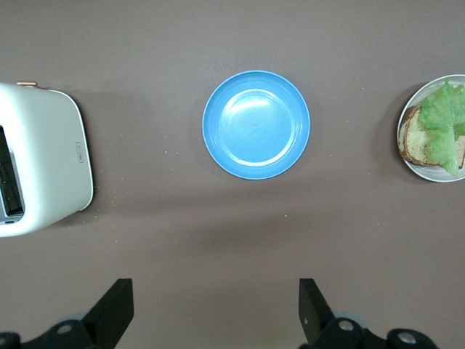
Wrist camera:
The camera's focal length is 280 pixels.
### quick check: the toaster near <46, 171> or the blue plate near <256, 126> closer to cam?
toaster

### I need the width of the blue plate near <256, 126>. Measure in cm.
19.7

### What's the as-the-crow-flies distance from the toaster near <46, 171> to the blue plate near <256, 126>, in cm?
35.3

